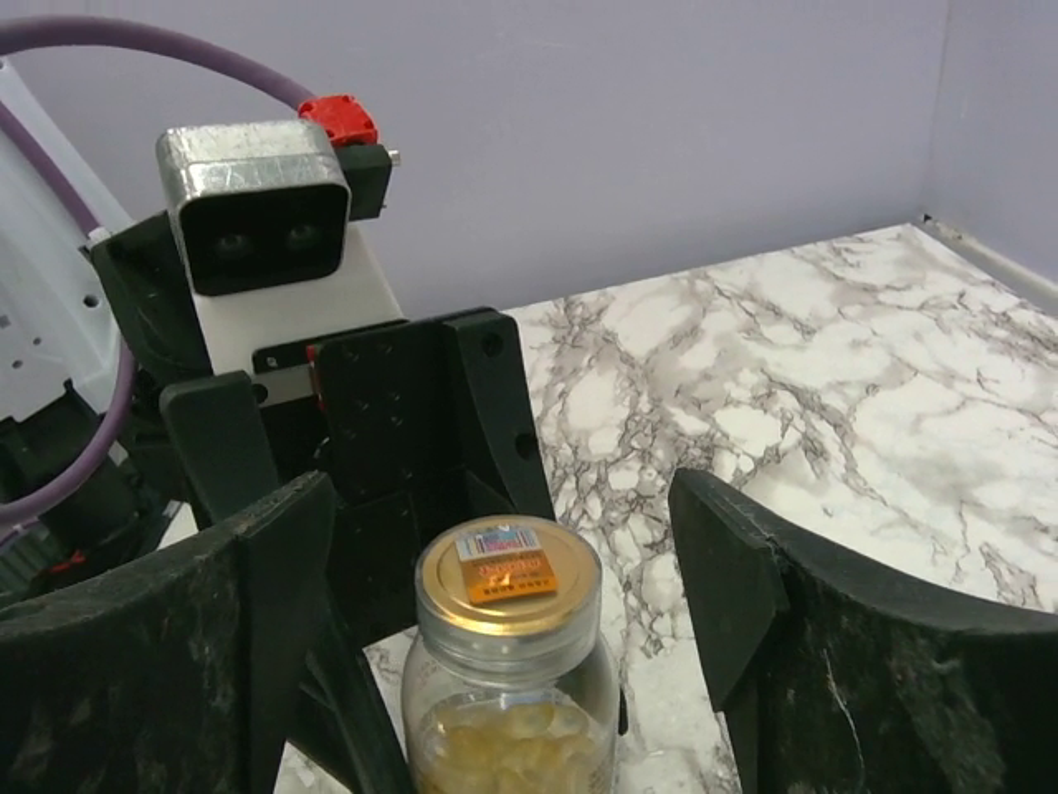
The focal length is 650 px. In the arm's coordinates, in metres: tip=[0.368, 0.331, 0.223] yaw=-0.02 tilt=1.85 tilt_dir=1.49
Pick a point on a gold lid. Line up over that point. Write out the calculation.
Gold lid: pixel (523, 616)
Going straight down, the gripper lands at: (509, 507)
Error right in the picture ≈ 0.004 m
Error up in the picture ≈ -0.034 m
Picture right, in the arm's axes = (cos(yaw), sin(yaw)) = (cos(-0.02), sin(-0.02)) = (1.000, -0.020)
Picture up, in the arm's axes = (-sin(yaw), cos(yaw)) = (0.020, 1.000)
Move = error right * picture right + error up * picture up = 0.004 * (1.000, -0.020) + (-0.034) * (0.020, 1.000) = (0.003, -0.034) m
Goal = tip + move = (0.368, 0.331) + (0.003, -0.034) = (0.371, 0.297) m
Distance to move = sqrt(0.003^2 + (-0.034)^2) = 0.034 m
Lined up to begin with (within 0.02 m)? 0.034 >= 0.02, so no
